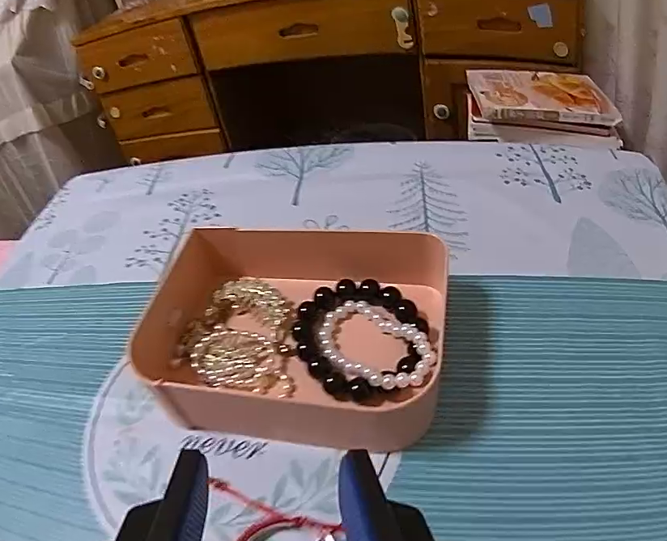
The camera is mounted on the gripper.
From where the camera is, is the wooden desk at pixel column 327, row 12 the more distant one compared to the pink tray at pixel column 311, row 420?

Yes

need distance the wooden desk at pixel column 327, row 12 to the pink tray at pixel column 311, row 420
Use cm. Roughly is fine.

Between the wooden desk at pixel column 327, row 12 and the pink tray at pixel column 311, row 420, the distance is 94 centimetres.

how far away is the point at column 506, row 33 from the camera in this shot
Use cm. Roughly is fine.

The camera sees the point at column 506, row 33 at a depth of 88 centimetres.

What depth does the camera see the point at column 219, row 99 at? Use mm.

Relative to the camera, the point at column 219, row 99 sits at a depth of 1162 millimetres.

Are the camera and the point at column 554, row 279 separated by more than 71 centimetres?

No

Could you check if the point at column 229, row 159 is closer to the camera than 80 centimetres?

Yes

